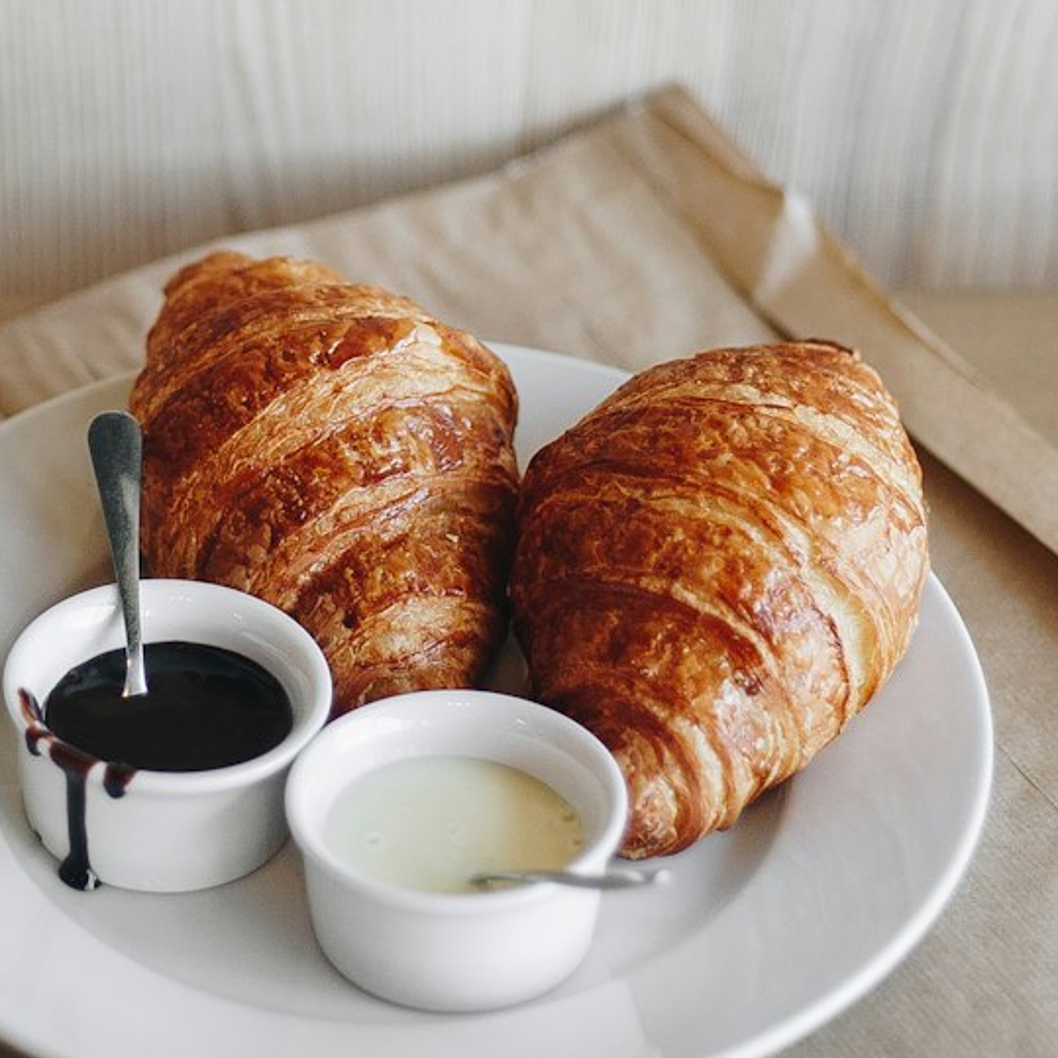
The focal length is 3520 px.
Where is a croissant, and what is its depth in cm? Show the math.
Pixel: (719, 574)
Endpoints: (625, 850), (813, 344)
Size in pixels = sqrt((813 - 625)^2 + (850 - 344)^2) = 540 px
Physical size: about 12.1 cm
Depth = focal length * physical size / size in pixels = 3520 * 12.1 / 540 = 78.9 cm
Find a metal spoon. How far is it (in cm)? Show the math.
Pixel: (122, 523)
Endpoints: (114, 411), (138, 693)
Size in pixels = sqrt((138 - 114)^2 + (693 - 411)^2) = 283 px
Physical size: about 6.7 cm
Depth = focal length * physical size / size in pixels = 3520 * 6.7 / 283 = 83.3 cm
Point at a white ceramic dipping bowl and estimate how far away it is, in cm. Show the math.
Pixel: (454, 921)
Endpoints: (428, 1009), (481, 693)
Size in pixels = sqrt((481 - 428)^2 + (1009 - 693)^2) = 320 px
Physical size: about 6.7 cm
Depth = focal length * physical size / size in pixels = 3520 * 6.7 / 320 = 73.7 cm
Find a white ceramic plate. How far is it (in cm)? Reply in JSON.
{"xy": [250, 941], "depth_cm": 75.5}
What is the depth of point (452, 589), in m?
0.817
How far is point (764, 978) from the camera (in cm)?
73.9
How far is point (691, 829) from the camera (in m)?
0.765
